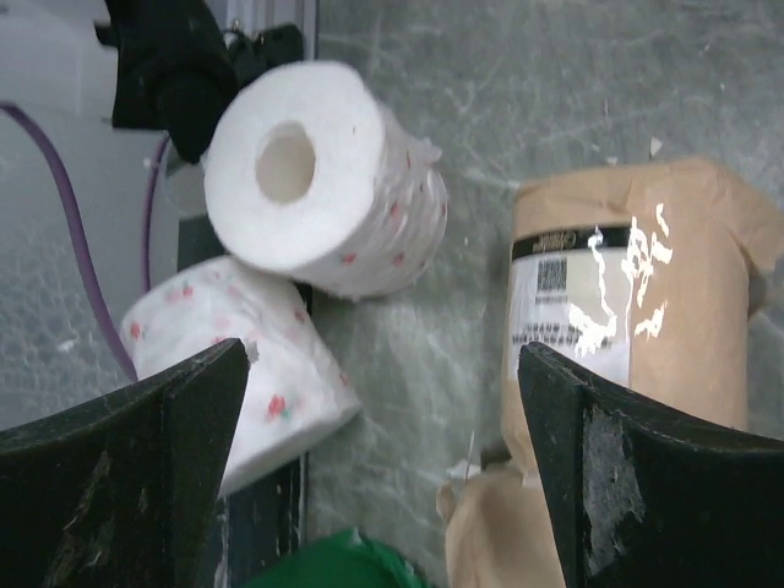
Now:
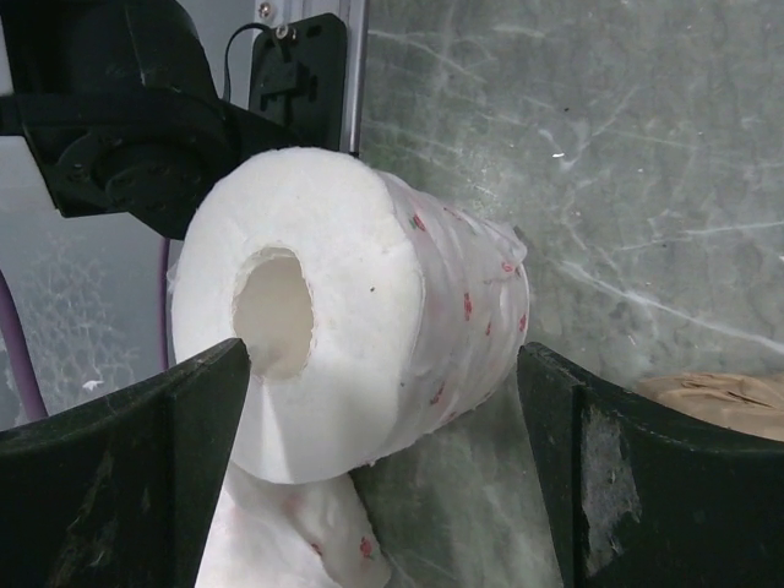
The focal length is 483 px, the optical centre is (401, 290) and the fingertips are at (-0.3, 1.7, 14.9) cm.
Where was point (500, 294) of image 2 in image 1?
[427, 174]
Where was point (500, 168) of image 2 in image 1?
[420, 117]
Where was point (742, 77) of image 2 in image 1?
[559, 48]
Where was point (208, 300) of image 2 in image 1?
[236, 163]
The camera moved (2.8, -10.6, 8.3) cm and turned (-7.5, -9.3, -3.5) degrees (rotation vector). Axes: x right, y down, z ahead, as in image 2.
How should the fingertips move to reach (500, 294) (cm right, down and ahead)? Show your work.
Same point in image 1: (427, 174)
Lens distortion: small
Corrected for the turn = (427, 174) rotated by (7.5, 9.3, 3.5) degrees = (520, 105)
Disparity in y = 105 - 294 = -189 px
Pixels from centre = 105 - 290 = -185 px
Depth = (focal length · move down - pixels from centre · move ahead) / disparity = (483 · (-10.6) - (-185) · 8.3) / (-189) = (-5119.8 - (-1535.5)) / (-189) = -3584.3 / (-189) = 19.0 cm
Right of the camera = (x - centre x) · depth / focal length = (500 - 401) · 19.0 / 483 = 3.9 cm
Down from the camera = (y - centre y) · depth / focal length = (294 - 290) · 19.0 / 483 = 0.2 cm
From the fingertips = (right, down, depth) - fingertips = (3.9, 0.2, 19.0) - (-0.3, 1.7, 14.9) = (4.2, -1.5, 4.1) cm
Between the fingers? no
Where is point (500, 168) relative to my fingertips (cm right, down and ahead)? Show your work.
Same point in image 1: (420, 117)
Lens distortion: small
Corrected for the turn = (420, 117) rotated by (7.5, 9.3, 3.5) degrees = (517, 41)
Disparity in y = 41 - 168 = -127 px
Pixels from centre = 41 - 290 = -249 px
Depth = (focal length · move down - pixels from centre · move ahead) / disparity = (483 · (-10.6) - (-249) · 8.3) / (-127) = (-5119.8 - (-2066.7)) / (-127) = -3053.1 / (-127) = 24.0 cm
Right of the camera = (x - centre x) · depth / focal length = (500 - 401) · 24.0 / 483 = 4.9 cm
Down from the camera = (y - centre y) · depth / focal length = (168 - 290) · 24.0 / 483 = -6.1 cm
From the fingertips = (right, down, depth) - fingertips = (4.9, -6.1, 24.0) - (-0.3, 1.7, 14.9) = (5.2, -7.8, 9.1) cm
Between the fingers? no
